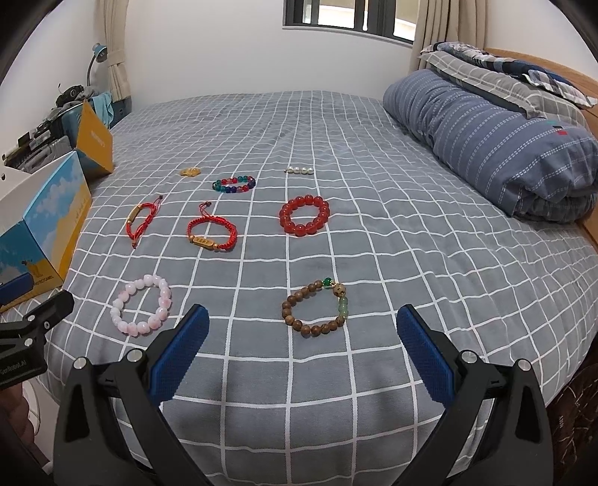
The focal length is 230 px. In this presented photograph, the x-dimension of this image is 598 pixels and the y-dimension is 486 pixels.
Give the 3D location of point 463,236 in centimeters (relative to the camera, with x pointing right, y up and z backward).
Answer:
(23.3, 1.0, -28.1)

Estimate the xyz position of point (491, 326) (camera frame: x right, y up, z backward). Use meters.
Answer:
(0.201, -0.090, -0.175)

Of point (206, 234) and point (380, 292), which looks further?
point (206, 234)

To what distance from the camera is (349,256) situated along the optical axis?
0.251 metres

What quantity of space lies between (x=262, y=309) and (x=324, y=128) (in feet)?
2.224

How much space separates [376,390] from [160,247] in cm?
26.9

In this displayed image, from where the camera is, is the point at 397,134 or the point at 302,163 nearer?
the point at 302,163

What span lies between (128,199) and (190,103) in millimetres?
914

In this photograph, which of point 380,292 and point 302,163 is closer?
point 380,292

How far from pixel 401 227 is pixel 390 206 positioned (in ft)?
0.159

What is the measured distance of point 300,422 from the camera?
124mm

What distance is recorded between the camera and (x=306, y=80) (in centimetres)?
98.5

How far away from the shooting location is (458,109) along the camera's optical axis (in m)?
0.418

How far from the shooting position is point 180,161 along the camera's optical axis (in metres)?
0.454

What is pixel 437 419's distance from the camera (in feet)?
0.380

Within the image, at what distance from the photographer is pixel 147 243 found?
0.242 m

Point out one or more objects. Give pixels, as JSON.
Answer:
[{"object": "rolled blue striped duvet", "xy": [497, 146]}, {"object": "multicoloured bead bracelet", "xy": [234, 184]}, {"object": "brown wooden bead bracelet", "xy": [316, 311]}, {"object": "red bead bracelet", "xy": [305, 215]}]

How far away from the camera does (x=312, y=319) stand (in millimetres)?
193
